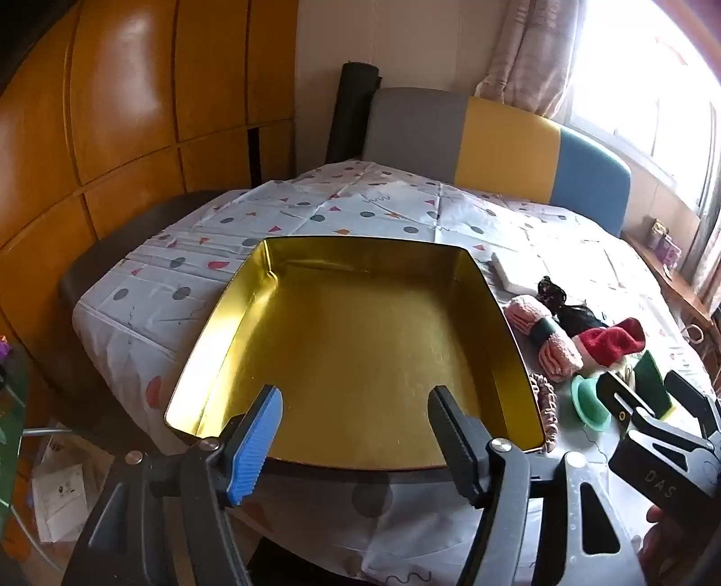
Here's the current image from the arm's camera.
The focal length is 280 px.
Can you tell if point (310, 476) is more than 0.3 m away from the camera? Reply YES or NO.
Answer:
NO.
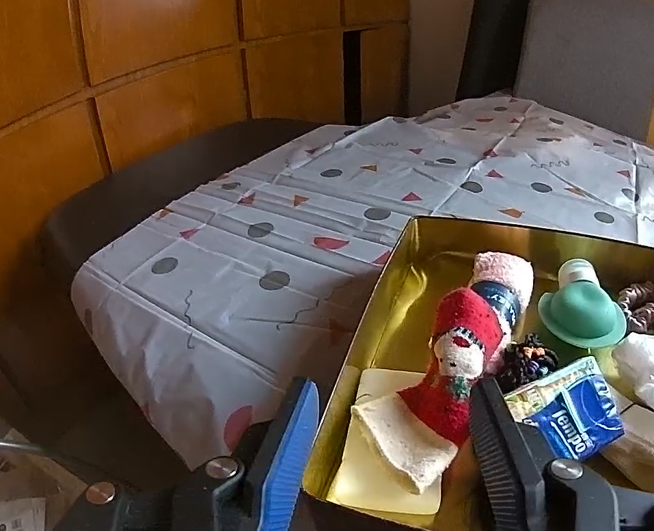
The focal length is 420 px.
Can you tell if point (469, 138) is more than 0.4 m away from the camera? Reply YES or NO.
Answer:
YES.
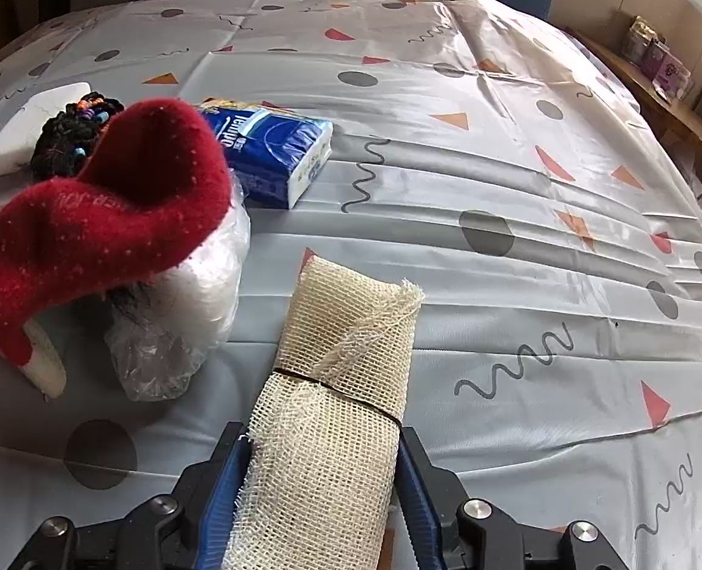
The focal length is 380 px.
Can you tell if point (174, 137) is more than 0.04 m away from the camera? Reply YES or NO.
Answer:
YES.
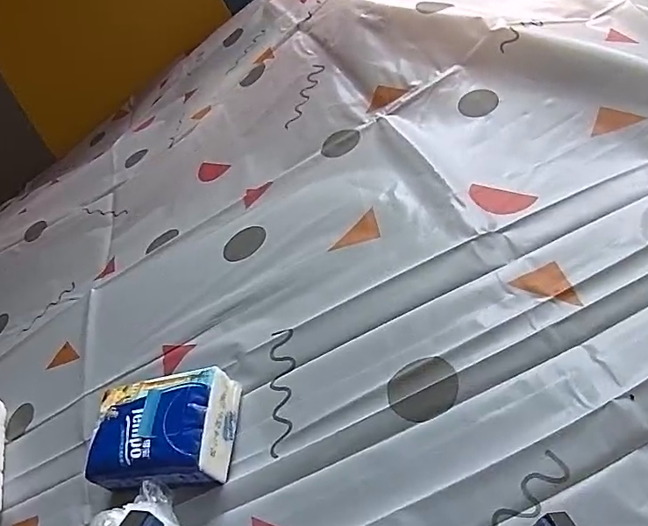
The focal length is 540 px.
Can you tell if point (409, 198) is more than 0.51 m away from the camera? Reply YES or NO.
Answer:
NO.
